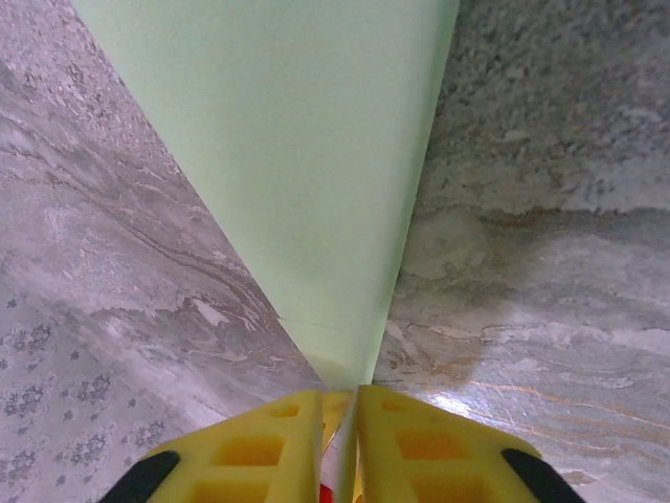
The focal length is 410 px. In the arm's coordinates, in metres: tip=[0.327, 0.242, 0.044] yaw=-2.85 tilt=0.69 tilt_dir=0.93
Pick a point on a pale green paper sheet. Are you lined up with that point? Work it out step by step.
Pale green paper sheet: at (291, 107)
Spot straight below the gripper: (399, 315)
Gap right in the picture: about -0.026 m
Gap up in the picture: about 0.055 m
Picture right, in the arm's axes = (cos(yaw), sin(yaw)) = (cos(-2.85), sin(-2.85)) = (-0.958, -0.287)
Picture up, in the arm's axes = (-sin(yaw), cos(yaw)) = (0.287, -0.958)
Move = gap right * picture right + gap up * picture up = -0.026 * (-0.958, -0.287) + 0.055 * (0.287, -0.958) = (0.041, -0.045) m
New position = tip + move = (0.327, 0.242) + (0.041, -0.045) = (0.368, 0.197) m
Distance to move = sqrt(0.041^2 + (-0.045)^2) = 0.061 m
Lined up (within 0.02 m)? 0.061 >= 0.02, so no
